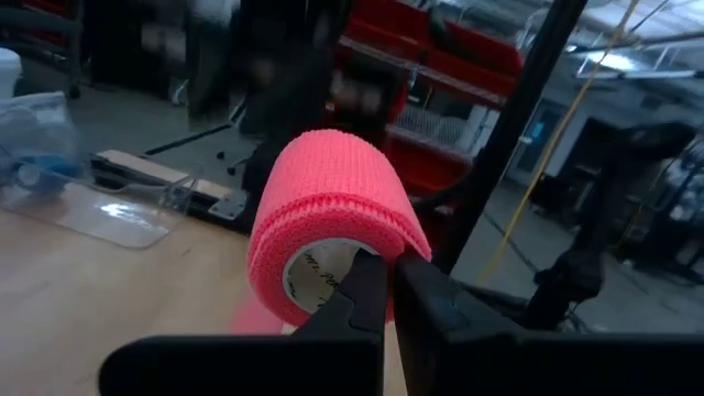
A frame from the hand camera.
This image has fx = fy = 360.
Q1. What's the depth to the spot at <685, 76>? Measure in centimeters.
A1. 406.6 centimeters

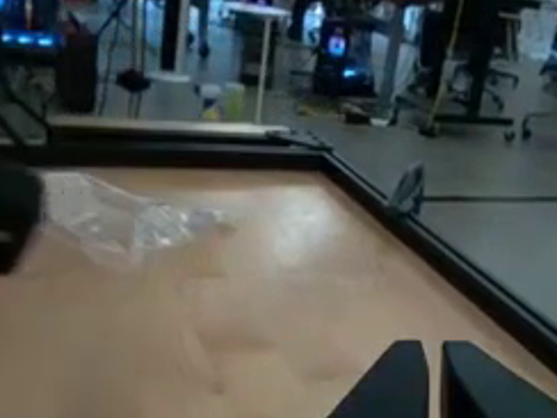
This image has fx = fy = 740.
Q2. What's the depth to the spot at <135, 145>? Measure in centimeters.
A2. 77.9 centimeters

